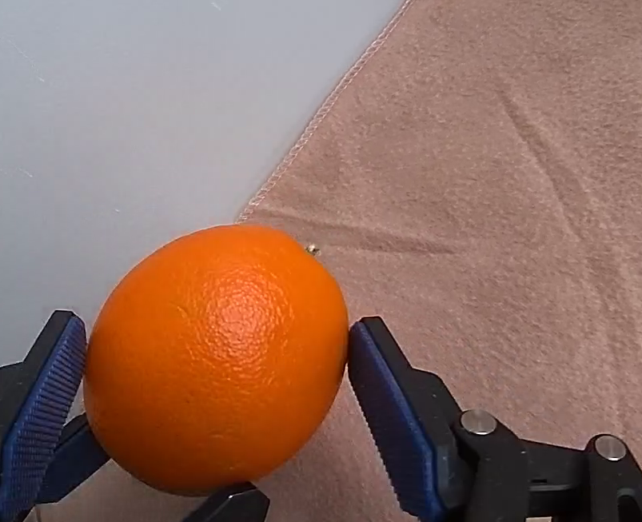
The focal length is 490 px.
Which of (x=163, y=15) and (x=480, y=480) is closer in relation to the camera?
(x=480, y=480)

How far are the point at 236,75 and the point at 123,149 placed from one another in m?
0.054

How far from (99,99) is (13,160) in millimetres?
39

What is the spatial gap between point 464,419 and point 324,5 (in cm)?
17.3

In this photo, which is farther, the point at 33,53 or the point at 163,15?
the point at 163,15

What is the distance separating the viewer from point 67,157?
0.159 meters

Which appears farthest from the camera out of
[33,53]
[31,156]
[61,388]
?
[31,156]

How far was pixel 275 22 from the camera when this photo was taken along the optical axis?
180 millimetres

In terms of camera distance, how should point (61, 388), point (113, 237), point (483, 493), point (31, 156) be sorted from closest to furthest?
point (483, 493), point (61, 388), point (31, 156), point (113, 237)

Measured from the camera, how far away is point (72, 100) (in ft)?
0.487

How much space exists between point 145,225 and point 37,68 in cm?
8.2

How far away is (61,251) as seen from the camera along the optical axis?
0.590 feet

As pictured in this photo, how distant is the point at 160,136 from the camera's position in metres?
0.178

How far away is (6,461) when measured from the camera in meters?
0.062

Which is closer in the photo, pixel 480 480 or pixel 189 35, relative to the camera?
pixel 480 480

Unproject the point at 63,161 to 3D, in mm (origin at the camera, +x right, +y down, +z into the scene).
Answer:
(-93, -35, 159)

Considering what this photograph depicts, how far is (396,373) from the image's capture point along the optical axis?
3.89 inches

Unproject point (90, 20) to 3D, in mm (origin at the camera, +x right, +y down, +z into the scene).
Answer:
(-74, -80, 136)

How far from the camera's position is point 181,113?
0.586ft

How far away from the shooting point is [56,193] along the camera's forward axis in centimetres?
16.4

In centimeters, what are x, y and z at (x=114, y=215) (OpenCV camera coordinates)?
(-8.3, -1.8, 18.6)

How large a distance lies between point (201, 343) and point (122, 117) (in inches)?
4.18
